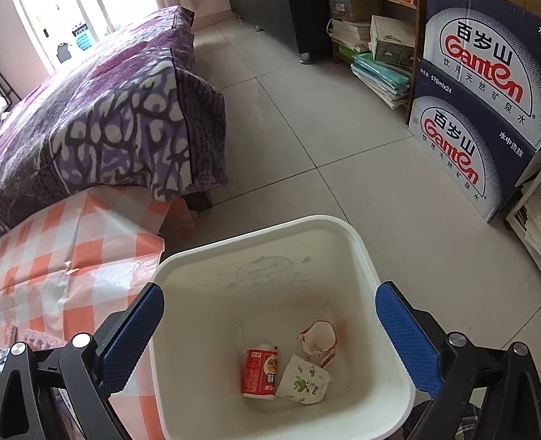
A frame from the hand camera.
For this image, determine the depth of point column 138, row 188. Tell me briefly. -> Its depth is about 46.2 centimeters.
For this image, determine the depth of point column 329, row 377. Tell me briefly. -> Its depth is about 35.5 centimeters.
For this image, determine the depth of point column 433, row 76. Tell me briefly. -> Its depth is about 45.4 centimeters.
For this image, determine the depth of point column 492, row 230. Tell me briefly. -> Its depth is about 45.1 centimeters.
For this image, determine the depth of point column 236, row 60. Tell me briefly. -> Its depth is about 114.2 centimeters.
